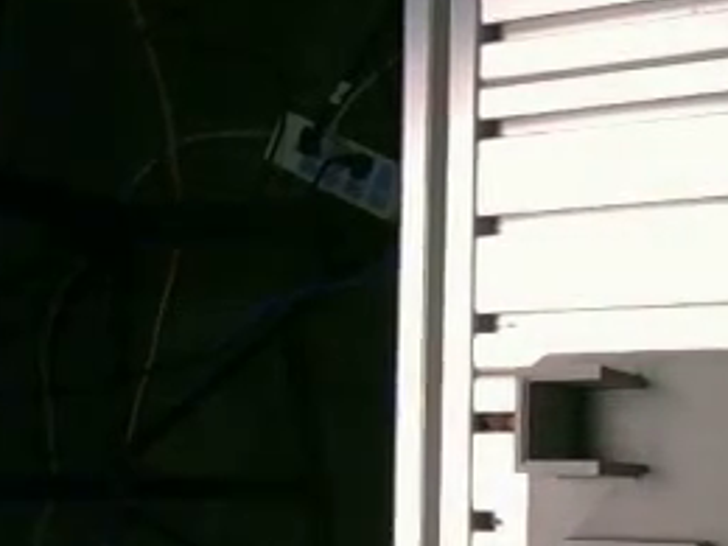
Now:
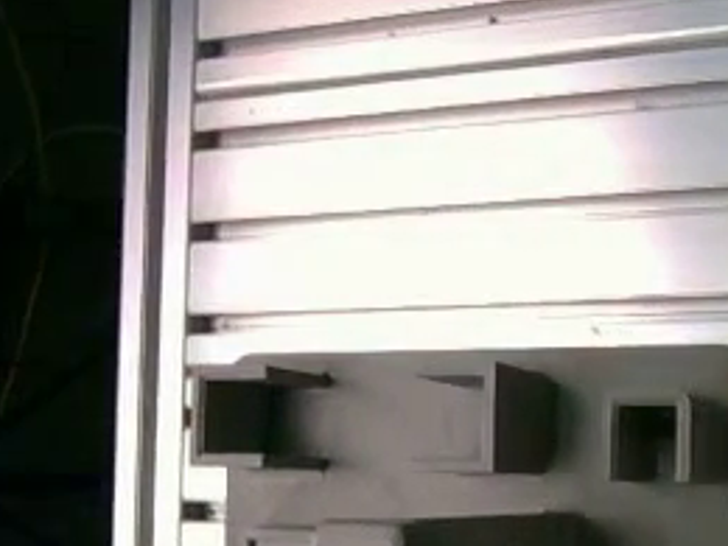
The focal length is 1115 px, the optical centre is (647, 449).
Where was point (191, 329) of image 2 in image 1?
[477, 328]
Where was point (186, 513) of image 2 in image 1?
[475, 523]
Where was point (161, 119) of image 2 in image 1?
[442, 107]
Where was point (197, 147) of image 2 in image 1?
[480, 136]
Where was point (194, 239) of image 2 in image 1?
[479, 233]
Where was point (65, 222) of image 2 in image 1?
[191, 227]
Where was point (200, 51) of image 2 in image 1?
[482, 35]
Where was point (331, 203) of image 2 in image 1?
[634, 192]
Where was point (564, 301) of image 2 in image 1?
out of view
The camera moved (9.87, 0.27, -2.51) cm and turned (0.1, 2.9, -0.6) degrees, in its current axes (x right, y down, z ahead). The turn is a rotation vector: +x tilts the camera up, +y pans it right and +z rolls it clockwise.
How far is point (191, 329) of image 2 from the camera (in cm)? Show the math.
Same point in image 1: (477, 328)
Lens distortion: small
With the camera's turn undone = (477, 328) rotated by (-0.1, -2.9, 0.6) degrees = (420, 327)
Parallax in x = 420 − 191 = 229 px
Pixels from centre = 420 − 647 = -227 px
Depth = (focal length × move right − pixels from centre × move ahead) ÷ parallax = (1115 × 9.87 − (-227) × (-2.51)) ÷ 229 = (11005.05 − 569.77) ÷ 229 = 10435.28 ÷ 229 = 45.6 cm
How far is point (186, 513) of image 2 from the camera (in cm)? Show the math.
Same point in image 1: (475, 523)
Lens distortion: small
With the camera's turn undone = (475, 523) rotated by (-0.1, -2.9, 0.6) degrees = (416, 524)
Parallax in x = 416 − 186 = 230 px
Pixels from centre = 416 − 647 = -231 px
Depth = (focal length × move right − pixels from centre × move ahead) ÷ parallax = (1115 × 9.87 − (-231) × (-2.51)) ÷ 230 = (11005.05 − 579.81) ÷ 230 = 10425.24 ÷ 230 = 45.3 cm
